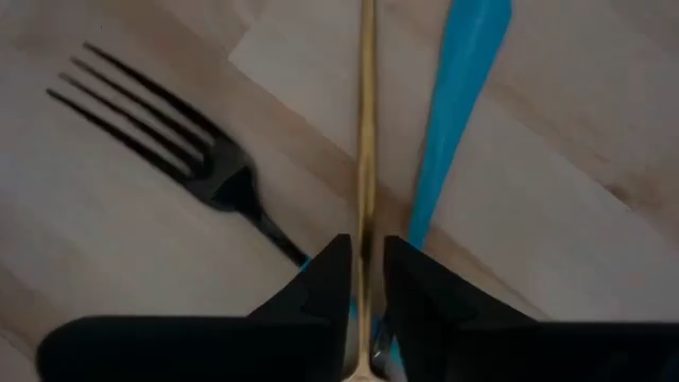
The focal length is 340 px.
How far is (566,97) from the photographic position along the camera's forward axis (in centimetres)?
10.9

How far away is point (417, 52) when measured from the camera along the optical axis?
0.365 feet

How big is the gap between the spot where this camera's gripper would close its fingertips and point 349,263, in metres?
0.027

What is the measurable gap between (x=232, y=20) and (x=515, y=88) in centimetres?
9.6

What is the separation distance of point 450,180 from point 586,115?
0.156 feet

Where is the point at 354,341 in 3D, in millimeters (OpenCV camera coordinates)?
(4, 51, 118)

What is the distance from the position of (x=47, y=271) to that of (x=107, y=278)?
0.024m

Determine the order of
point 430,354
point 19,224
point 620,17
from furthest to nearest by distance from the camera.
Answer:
1. point 19,224
2. point 620,17
3. point 430,354

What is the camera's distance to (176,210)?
0.397 ft

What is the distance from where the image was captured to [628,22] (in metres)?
0.106

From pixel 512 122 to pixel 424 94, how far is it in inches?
1.17

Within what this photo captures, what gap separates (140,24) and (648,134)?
172 mm

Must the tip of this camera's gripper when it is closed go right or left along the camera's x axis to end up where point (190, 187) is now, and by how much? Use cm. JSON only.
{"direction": "left", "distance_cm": 6.3}

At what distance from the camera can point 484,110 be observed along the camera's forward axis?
11.1 centimetres

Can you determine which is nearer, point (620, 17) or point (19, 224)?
point (620, 17)

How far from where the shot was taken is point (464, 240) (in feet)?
0.374

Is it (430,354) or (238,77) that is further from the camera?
(238,77)

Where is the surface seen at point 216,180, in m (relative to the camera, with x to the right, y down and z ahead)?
(-0.043, -0.005, 0.119)

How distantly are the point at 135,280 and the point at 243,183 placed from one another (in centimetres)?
5.5

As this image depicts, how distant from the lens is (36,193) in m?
0.125

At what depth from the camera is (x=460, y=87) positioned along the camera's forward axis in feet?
0.355

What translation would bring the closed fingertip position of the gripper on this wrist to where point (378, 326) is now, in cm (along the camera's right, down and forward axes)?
(0.2, 2.6, 0.7)

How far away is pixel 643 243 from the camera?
110 mm

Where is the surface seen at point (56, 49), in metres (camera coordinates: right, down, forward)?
(-0.101, -0.052, 0.121)

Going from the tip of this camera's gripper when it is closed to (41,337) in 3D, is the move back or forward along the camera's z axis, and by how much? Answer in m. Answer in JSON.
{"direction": "forward", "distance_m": 0.019}

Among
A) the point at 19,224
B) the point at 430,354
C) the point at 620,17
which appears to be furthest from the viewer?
the point at 19,224
